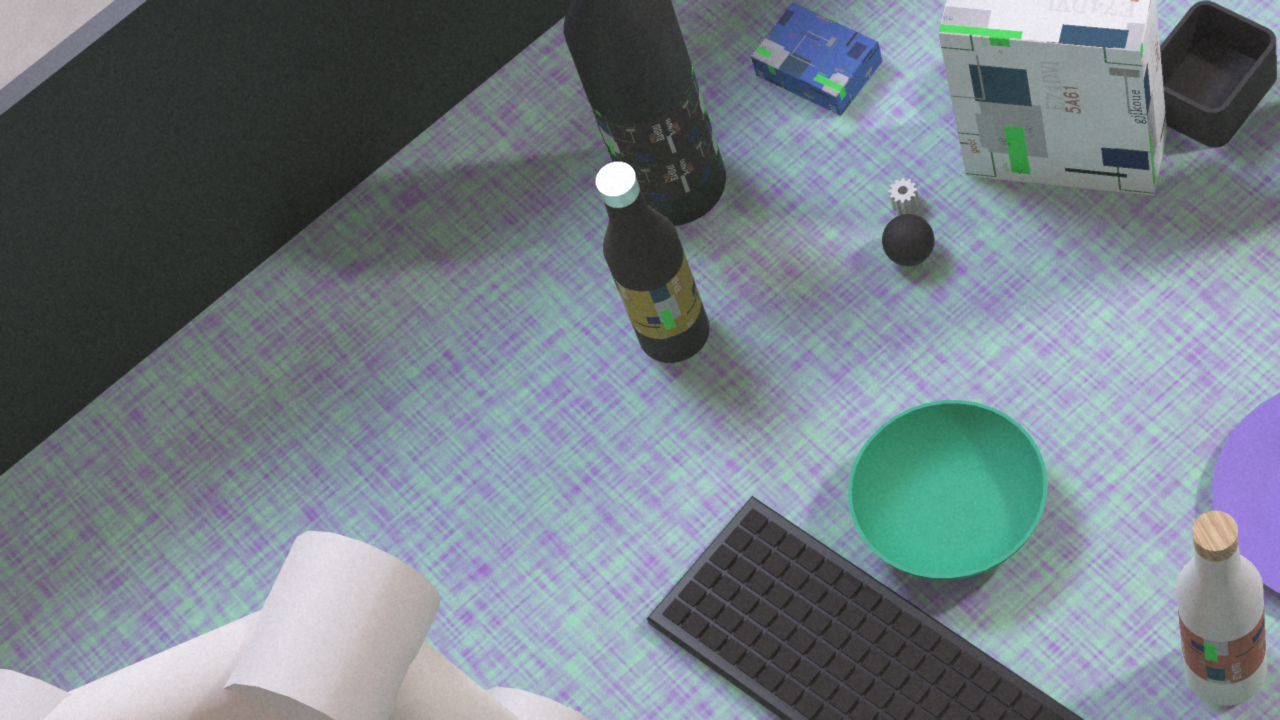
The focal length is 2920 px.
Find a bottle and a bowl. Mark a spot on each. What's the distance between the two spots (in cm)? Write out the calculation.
Bottle: pixel (1221, 615), depth: about 202.1 cm
Bowl: pixel (947, 489), depth: about 227.5 cm
Difference across the image: about 18.0 cm
Depth difference = 227.5 - 202.1 = 25.4 cm
Distance = sqrt(difference across the image^2 + depth difference^2) = sqrt(18.0^2 + 25.4^2) = 31.1 cm
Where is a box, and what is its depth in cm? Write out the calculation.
Pixel: (1057, 91)
Edge pixels: (951, 97), (1163, 97)
Apparent span = 1163 - 951 = 212 px
Actual span: about 16.7 cm
Depth = focal length * actual span / apparent span = 2920 * 16.7 / 212 = 230.0 cm
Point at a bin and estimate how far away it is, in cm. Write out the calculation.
Pixel: (1215, 72)
Edge pixels: (1182, 132), (1242, 16)
Apparent span = sqrt((1242 - 1182)^2 + (132 - 16)^2) = 131 px
Actual span: about 10.7 cm
Depth = focal length * actual span / apparent span = 2920 * 10.7 / 131 = 238.5 cm
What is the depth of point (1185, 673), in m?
2.154
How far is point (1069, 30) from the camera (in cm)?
222.1
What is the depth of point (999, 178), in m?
2.408
